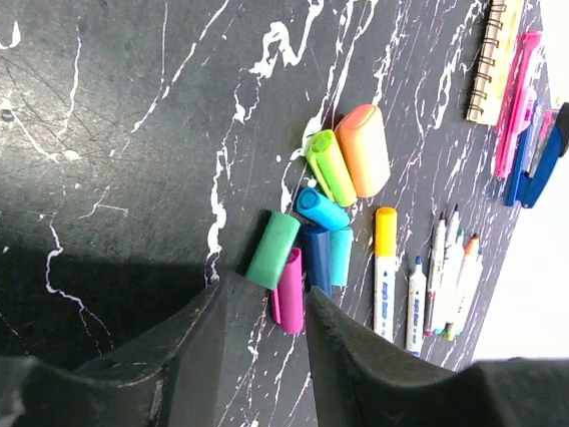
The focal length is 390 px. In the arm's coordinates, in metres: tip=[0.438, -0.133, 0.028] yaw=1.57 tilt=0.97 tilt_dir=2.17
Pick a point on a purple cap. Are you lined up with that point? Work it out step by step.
Purple cap: pixel (288, 295)
Going straight down, the gripper lands at: (246, 285)
Gap right in the picture ~ 0.023 m
Gap up in the picture ~ -0.013 m
Picture right, in the arm's axes = (cos(yaw), sin(yaw)) = (cos(1.57), sin(1.57)) = (0.001, 1.000)
Picture up, in the arm's axes = (-sin(yaw), cos(yaw)) = (-1.000, 0.001)
Move = gap right * picture right + gap up * picture up = 0.023 * (0.001, 1.000) + (-0.013) * (-1.000, 0.001) = (0.013, 0.023) m
Target = tip + move = (0.438, -0.133) + (0.013, 0.023) = (0.451, -0.110) m
Length of the move = sqrt(0.013**2 + 0.023**2) = 0.026 m
Lined up (within 0.02 m)? 0.026 >= 0.02, so no
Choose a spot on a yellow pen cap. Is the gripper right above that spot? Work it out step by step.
Yellow pen cap: pixel (386, 215)
Going straight down, the gripper lands at: (246, 285)
Gap right in the picture ~ 0.118 m
Gap up in the picture ~ 0.000 m
Picture right, in the arm's axes = (cos(yaw), sin(yaw)) = (cos(1.57), sin(1.57)) = (0.001, 1.000)
Picture up, in the arm's axes = (-sin(yaw), cos(yaw)) = (-1.000, 0.001)
Move = gap right * picture right + gap up * picture up = 0.118 * (0.001, 1.000) + 0.000 * (-1.000, 0.001) = (0.000, 0.118) m
Target = tip + move = (0.438, -0.133) + (0.000, 0.118) = (0.438, -0.015) m
Length of the move = sqrt(0.000**2 + 0.118**2) = 0.118 m
Lined up (within 0.02 m)? 0.118 >= 0.02, so no
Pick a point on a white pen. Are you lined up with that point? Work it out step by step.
White pen: pixel (443, 310)
Going straight down, the gripper lands at: (246, 285)
Gap right in the picture ~ 0.286 m
Gap up in the picture ~ -0.146 m
Picture right, in the arm's axes = (cos(yaw), sin(yaw)) = (cos(1.57), sin(1.57)) = (0.001, 1.000)
Picture up, in the arm's axes = (-sin(yaw), cos(yaw)) = (-1.000, 0.001)
Move = gap right * picture right + gap up * picture up = 0.286 * (0.001, 1.000) + (-0.146) * (-1.000, 0.001) = (0.146, 0.286) m
Target = tip + move = (0.438, -0.133) + (0.146, 0.286) = (0.584, 0.153) m
Length of the move = sqrt(0.146**2 + 0.286**2) = 0.321 m
Lined up (within 0.02 m)? 0.321 >= 0.02, so no
